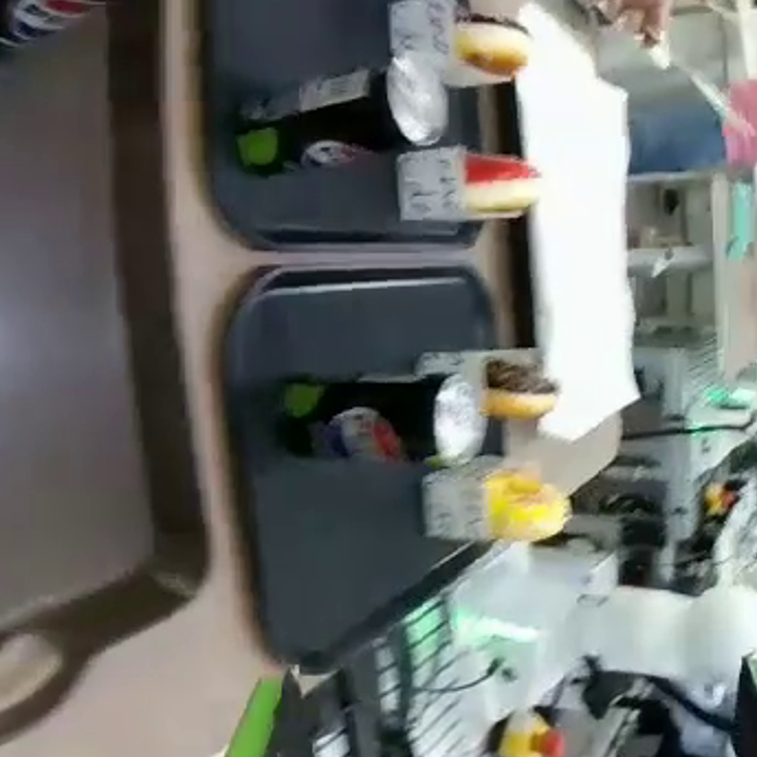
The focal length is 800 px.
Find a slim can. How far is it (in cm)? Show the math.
Pixel: (388, 419)
Edge pixels: (280, 420), (485, 420)
Apparent size = 485 − 280 = 205 px
Physical size ≈ 13.0 cm
Distance from the camera = focal length × physical size ÷ apparent size = 800 × 13.0 ÷ 205 = 50.7 cm
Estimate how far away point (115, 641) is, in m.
0.351
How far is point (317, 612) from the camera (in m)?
0.512
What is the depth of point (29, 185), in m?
0.308
